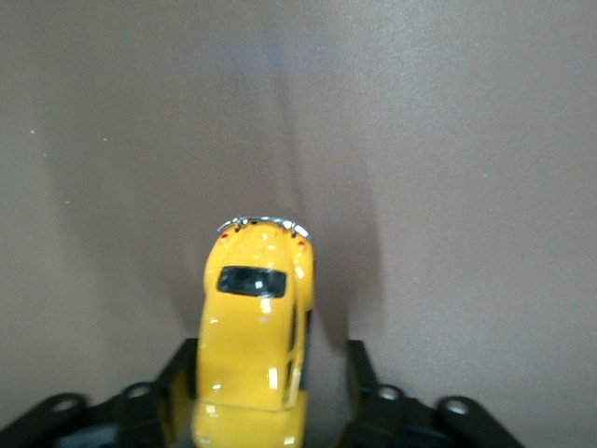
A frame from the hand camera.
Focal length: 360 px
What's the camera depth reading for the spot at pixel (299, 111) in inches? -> 6.2
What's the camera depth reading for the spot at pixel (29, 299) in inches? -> 6.9
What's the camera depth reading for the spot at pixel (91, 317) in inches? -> 6.8
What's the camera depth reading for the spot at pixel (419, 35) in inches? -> 6.0
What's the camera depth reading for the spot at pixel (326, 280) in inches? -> 6.4
